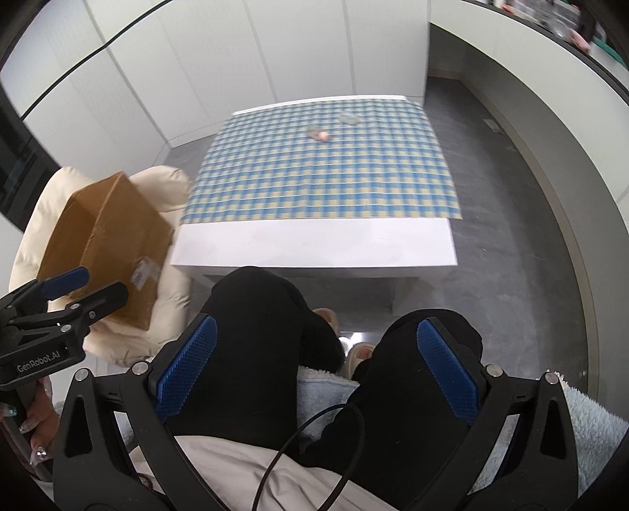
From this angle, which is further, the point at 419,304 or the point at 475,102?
the point at 475,102

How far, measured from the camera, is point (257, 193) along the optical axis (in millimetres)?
485

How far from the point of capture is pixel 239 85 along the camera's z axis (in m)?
1.14

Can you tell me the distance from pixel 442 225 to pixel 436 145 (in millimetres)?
225

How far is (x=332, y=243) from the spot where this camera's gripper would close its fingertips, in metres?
0.28

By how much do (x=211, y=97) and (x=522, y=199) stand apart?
6.005 ft

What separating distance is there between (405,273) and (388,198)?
14.2 cm

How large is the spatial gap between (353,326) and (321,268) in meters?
0.46

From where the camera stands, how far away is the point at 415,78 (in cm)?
107.4

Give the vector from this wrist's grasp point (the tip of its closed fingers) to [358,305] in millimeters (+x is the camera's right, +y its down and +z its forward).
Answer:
(145, 156, 679)

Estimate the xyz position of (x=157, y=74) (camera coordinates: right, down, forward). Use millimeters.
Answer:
(-960, -1059, 936)

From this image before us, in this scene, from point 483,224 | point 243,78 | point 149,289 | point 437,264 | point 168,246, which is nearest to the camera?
point 437,264

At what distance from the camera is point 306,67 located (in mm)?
1060

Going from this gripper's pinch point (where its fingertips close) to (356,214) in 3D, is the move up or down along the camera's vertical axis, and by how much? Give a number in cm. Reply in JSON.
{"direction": "up", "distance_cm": 9.7}

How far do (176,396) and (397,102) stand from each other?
2.461ft

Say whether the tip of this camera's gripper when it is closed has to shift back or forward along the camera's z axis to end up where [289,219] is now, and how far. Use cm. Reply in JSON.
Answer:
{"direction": "forward", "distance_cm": 31.3}

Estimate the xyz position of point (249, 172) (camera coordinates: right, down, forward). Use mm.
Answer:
(-151, -175, 520)

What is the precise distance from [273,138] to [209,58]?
3.238ft

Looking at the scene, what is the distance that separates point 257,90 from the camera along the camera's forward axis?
118.3 centimetres

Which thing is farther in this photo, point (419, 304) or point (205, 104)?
point (205, 104)

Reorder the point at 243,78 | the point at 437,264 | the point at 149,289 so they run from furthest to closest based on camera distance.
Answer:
the point at 243,78
the point at 149,289
the point at 437,264

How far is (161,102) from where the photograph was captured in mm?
1129

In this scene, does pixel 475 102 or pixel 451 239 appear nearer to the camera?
pixel 451 239

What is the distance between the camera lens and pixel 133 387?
0.05 m

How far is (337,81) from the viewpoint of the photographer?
1142 mm

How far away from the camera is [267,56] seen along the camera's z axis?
98.3 centimetres

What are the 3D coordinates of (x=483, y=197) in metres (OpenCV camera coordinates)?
(0.770, -0.238, 0.903)
